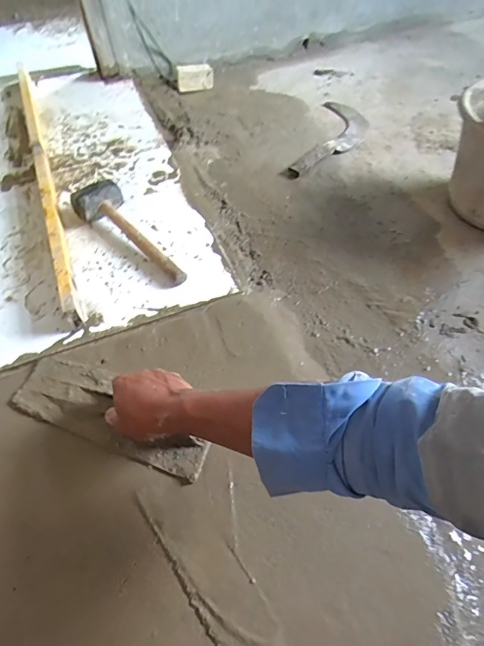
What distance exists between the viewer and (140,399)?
466 millimetres

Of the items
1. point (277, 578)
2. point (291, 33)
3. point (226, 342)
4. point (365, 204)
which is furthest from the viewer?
point (291, 33)

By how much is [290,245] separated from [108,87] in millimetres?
746

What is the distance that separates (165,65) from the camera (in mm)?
1148

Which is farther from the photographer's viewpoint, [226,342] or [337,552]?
[226,342]

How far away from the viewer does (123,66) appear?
44.90 inches

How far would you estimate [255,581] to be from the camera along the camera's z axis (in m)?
0.456

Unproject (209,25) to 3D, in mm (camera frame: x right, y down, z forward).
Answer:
(-90, -834, 1149)

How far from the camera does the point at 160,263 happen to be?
0.711 metres

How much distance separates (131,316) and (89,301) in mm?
84

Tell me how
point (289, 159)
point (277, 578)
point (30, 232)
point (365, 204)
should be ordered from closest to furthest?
point (277, 578) < point (30, 232) < point (365, 204) < point (289, 159)

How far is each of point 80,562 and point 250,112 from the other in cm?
107.0

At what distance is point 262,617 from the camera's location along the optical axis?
1.430 ft

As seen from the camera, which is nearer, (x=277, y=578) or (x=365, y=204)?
(x=277, y=578)

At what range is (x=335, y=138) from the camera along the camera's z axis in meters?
1.002

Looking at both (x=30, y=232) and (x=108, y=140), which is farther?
(x=108, y=140)

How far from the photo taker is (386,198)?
88.1 cm

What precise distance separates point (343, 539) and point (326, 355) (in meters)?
0.271

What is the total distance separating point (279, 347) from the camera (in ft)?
2.125

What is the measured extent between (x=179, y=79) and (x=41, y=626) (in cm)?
121.5

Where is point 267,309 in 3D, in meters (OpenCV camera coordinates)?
(0.043, -0.024, 0.701)

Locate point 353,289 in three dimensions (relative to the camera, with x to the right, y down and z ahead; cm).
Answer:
(20.0, -5.9, 73.7)

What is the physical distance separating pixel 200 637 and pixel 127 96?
1177mm
